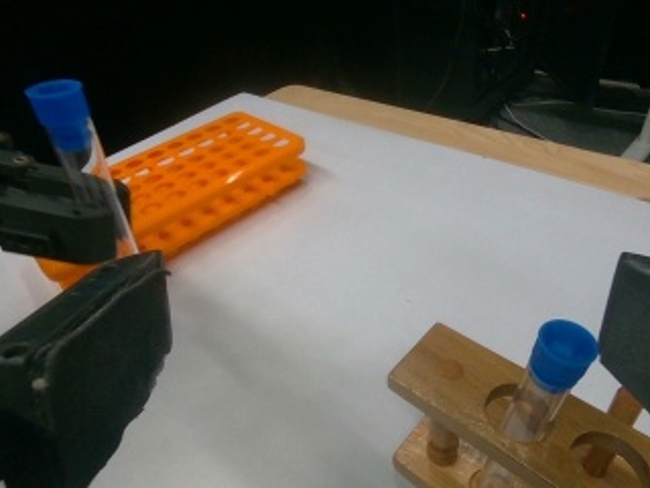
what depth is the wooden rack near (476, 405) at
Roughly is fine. around 16 cm
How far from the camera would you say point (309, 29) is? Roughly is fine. around 166 cm
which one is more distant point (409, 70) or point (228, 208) point (409, 70)
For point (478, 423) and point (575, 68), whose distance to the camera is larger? point (575, 68)
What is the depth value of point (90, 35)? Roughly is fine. around 102 cm
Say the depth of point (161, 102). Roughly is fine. around 123 cm
